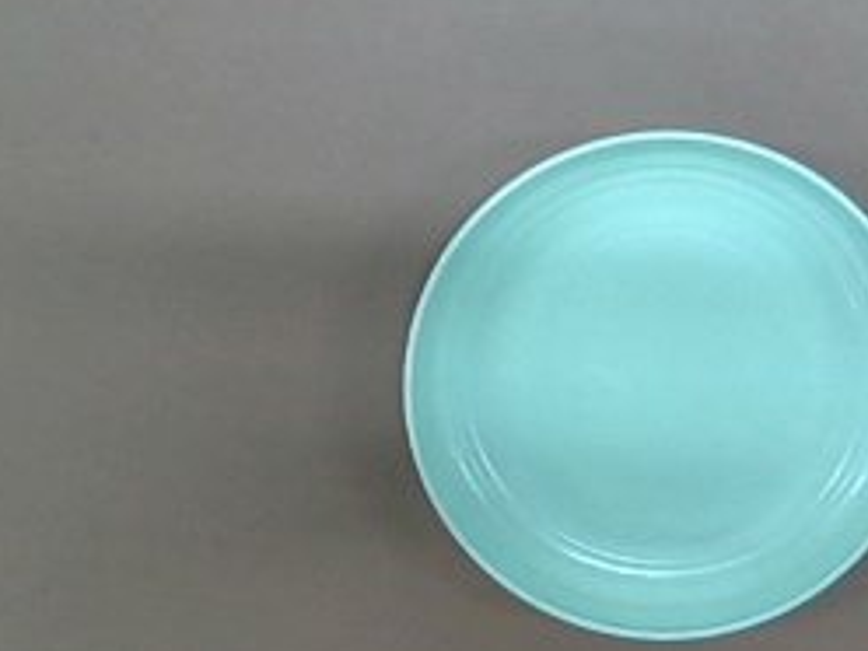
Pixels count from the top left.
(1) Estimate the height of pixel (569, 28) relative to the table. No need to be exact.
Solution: approx. 0 mm
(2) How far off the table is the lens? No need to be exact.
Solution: approx. 518 mm
